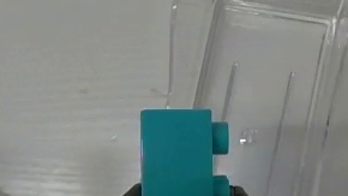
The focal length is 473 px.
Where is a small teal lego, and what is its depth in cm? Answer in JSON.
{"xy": [175, 158], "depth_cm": 13.0}
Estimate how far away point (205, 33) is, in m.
0.275
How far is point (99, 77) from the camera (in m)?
0.284
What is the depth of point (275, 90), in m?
0.266
